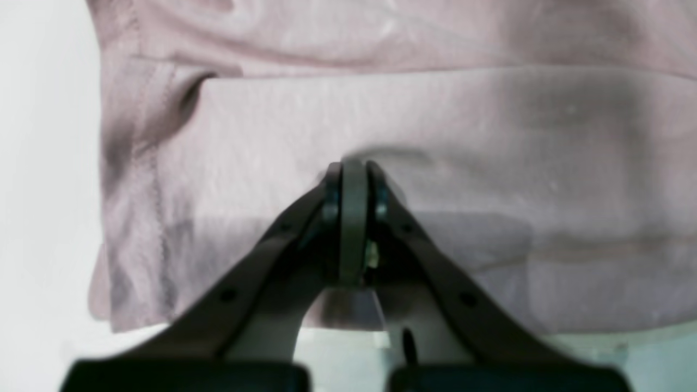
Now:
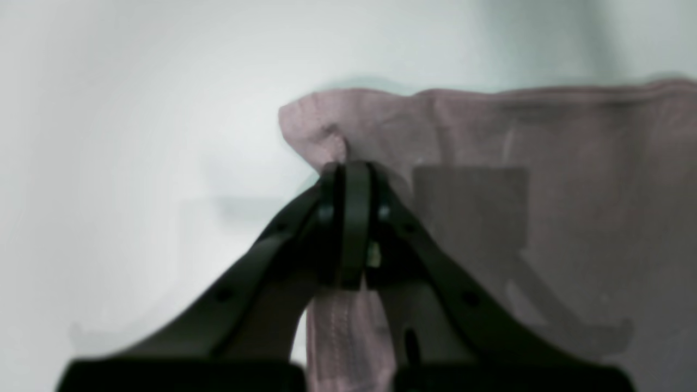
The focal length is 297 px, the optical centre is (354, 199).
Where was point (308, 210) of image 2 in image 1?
on the gripper
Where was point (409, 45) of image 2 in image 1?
out of view
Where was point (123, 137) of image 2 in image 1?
out of view
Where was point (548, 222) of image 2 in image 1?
[407, 110]
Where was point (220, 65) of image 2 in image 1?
out of view
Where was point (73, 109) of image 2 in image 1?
out of view
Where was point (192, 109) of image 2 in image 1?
out of view
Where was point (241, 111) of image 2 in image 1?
out of view
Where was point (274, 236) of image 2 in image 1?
on the gripper
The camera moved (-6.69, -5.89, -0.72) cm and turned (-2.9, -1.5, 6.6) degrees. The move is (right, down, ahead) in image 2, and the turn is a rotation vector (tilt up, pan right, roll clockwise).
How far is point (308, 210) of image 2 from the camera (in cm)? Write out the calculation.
In image 1: it moves with the camera, so can't triangulate
Depth by eye ≈ 9.3 cm
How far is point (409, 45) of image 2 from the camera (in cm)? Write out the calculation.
In image 1: out of view, so can't triangulate
Depth by eye ≈ 13.0 cm
